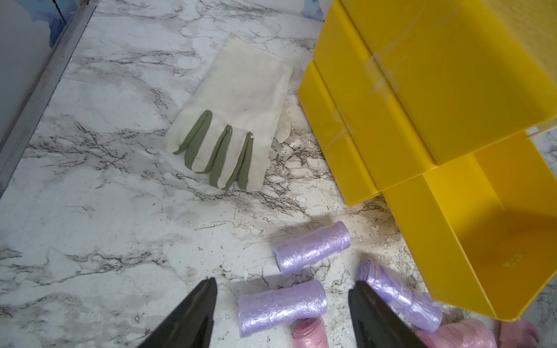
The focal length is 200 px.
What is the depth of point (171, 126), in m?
0.28
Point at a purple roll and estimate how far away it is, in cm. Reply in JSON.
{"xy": [269, 308], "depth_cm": 21.6}
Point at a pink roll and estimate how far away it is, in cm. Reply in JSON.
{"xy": [310, 334], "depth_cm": 21.4}
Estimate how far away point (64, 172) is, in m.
0.24
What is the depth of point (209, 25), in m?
0.37
